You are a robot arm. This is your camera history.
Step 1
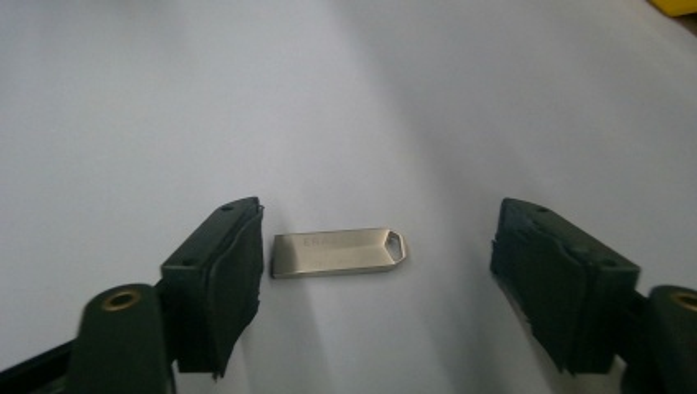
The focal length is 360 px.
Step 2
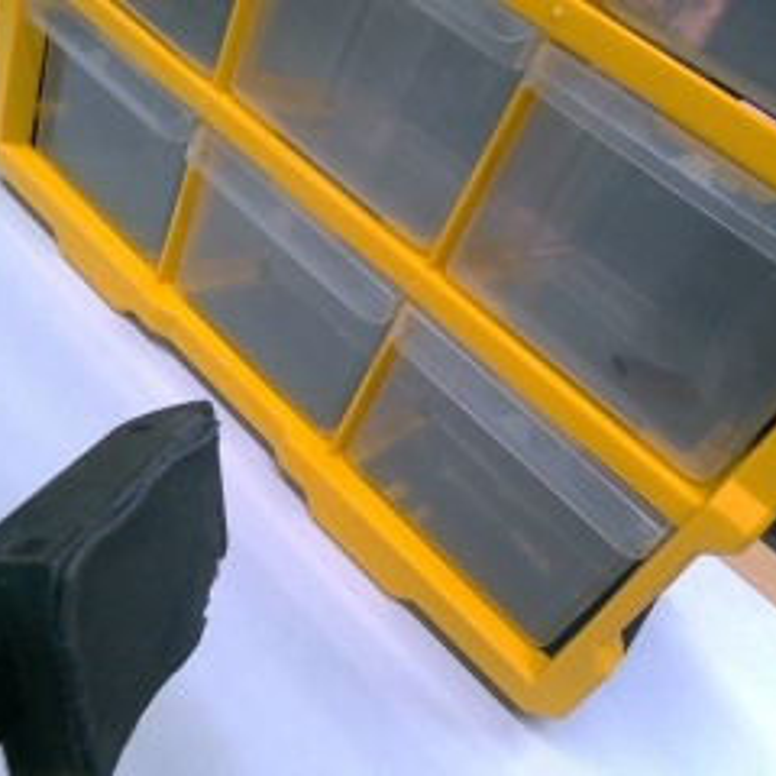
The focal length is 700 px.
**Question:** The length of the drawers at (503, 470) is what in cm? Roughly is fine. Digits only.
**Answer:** 11

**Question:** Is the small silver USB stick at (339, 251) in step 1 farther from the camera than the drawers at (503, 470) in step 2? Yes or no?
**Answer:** No

